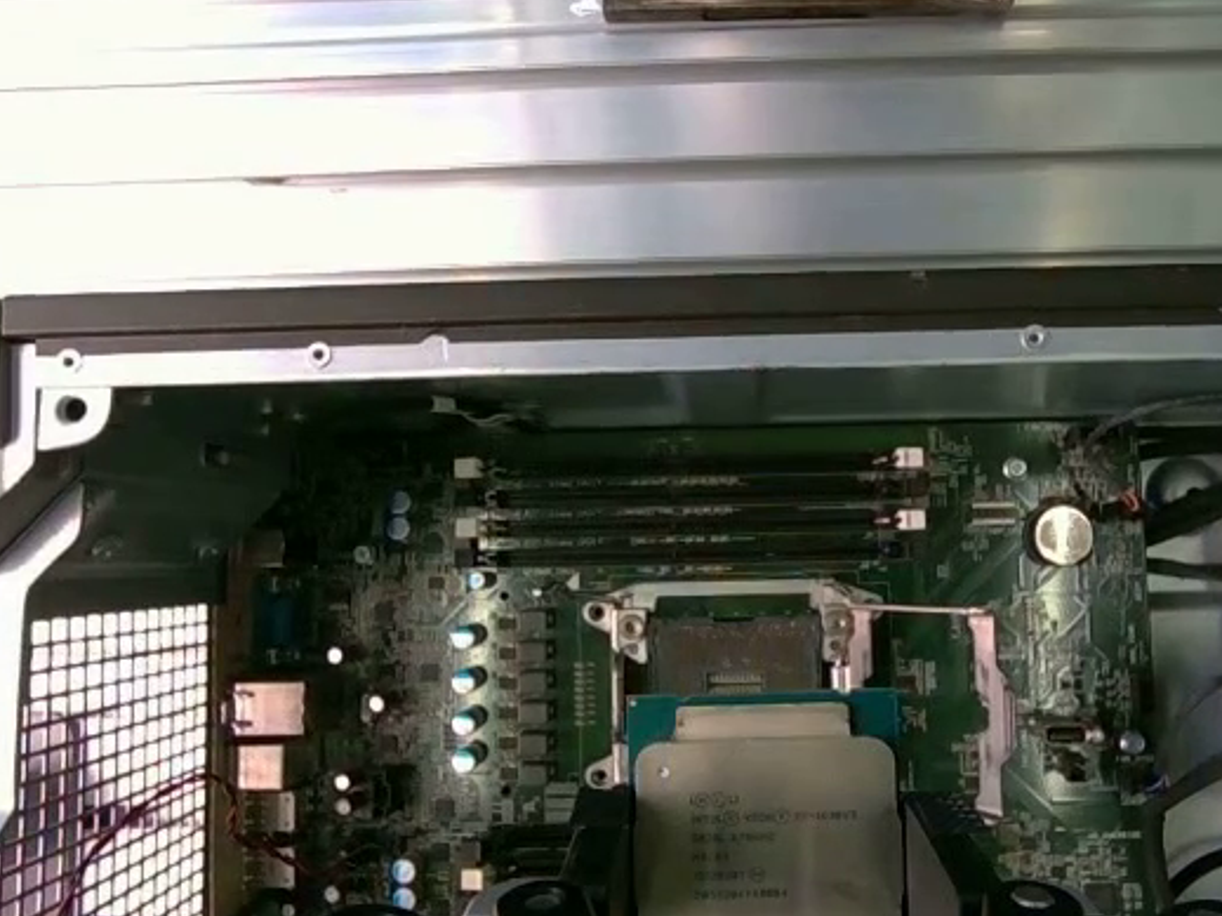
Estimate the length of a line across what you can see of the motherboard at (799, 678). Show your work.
Physical size ~ 30.2 cm
Edge pixels: (236, 682), (1149, 677)
Size in pixels = sqrt((1149 - 236)**2 + (682 - 677)**2) = 913 px
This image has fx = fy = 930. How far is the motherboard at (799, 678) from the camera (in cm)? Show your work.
Depth = focal length * physical size / size in pixels = 930 * 30.2 / 913 = 30.8 cm
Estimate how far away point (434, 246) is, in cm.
33.9
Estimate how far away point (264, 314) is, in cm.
18.1
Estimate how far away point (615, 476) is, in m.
0.325
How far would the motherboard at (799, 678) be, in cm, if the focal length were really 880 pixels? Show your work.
Depth = focal length * physical size / size in pixels = 880 * 30.2 / 913 = 29.1 cm
